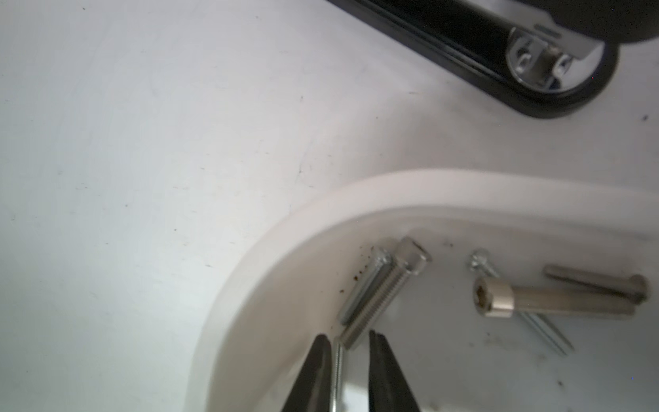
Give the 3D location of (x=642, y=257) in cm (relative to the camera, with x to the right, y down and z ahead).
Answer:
(10.6, 1.6, 8.5)

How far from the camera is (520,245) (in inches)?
3.74

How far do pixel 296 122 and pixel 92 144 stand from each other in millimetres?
122

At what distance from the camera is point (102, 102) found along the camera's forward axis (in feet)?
0.50

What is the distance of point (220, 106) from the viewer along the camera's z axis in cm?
13.1

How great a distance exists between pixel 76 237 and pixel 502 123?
221mm

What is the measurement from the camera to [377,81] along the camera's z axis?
0.361 ft

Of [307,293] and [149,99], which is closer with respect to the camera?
[307,293]

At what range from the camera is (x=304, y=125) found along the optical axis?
0.391ft

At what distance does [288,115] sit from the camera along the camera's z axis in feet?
0.40

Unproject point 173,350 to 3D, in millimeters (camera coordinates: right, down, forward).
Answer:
(-78, 67, 140)

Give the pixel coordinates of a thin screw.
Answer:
(337, 377)

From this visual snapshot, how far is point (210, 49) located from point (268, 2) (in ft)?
0.12

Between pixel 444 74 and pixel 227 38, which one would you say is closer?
pixel 444 74

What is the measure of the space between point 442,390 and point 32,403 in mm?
231

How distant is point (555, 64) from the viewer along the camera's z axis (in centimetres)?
8.3

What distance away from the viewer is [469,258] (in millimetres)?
99

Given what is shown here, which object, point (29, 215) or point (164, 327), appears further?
point (29, 215)
